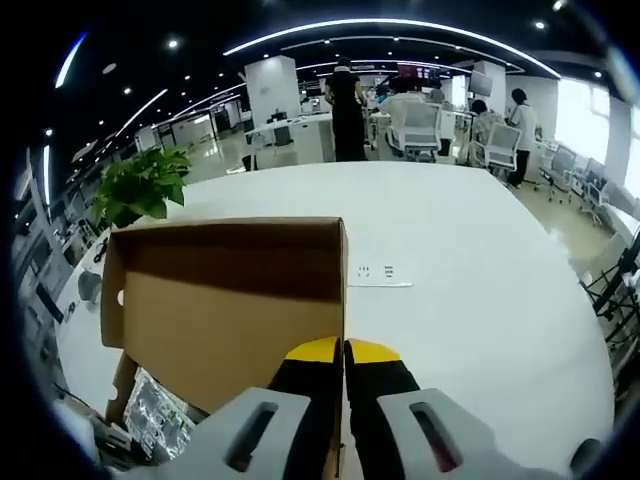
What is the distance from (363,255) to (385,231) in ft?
0.288

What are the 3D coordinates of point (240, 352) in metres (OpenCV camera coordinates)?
(-0.075, 0.084, 0.136)

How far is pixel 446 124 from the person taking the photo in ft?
11.233

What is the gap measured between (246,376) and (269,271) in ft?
0.284

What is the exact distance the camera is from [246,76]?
363.5cm

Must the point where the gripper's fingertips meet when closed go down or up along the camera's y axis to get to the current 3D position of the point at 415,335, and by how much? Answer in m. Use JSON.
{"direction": "down", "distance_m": 0.068}

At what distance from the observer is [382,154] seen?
2.689 m

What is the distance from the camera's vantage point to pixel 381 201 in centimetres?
53.4

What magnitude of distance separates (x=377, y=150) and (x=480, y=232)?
8.667 ft

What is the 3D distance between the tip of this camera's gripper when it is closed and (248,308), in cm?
8.2

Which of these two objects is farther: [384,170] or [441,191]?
[384,170]

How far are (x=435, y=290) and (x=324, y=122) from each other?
2.962 m

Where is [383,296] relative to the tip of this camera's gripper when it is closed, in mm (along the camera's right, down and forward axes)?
(61, 24, 184)

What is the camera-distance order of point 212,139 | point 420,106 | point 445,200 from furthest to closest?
point 212,139 → point 420,106 → point 445,200

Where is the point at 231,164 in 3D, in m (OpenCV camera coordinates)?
(-2.228, -1.702, 3.839)

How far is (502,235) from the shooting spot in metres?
0.385

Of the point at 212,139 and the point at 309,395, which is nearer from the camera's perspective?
the point at 309,395

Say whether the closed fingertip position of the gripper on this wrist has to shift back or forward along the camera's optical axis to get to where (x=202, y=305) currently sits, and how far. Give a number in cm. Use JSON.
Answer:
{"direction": "forward", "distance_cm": 2.6}

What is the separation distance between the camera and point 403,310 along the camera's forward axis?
0.287 metres

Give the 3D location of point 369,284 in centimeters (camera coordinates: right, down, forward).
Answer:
(5.3, 6.4, 33.2)

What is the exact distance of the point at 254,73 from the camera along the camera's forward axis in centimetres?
361.5

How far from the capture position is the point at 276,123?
3095mm

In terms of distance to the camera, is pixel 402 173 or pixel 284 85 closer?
pixel 402 173

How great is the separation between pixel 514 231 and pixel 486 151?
7.401 ft

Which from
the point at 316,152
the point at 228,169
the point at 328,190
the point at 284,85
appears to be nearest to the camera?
the point at 328,190

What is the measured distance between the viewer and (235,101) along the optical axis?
13.888 feet

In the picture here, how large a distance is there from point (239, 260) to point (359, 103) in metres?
2.590
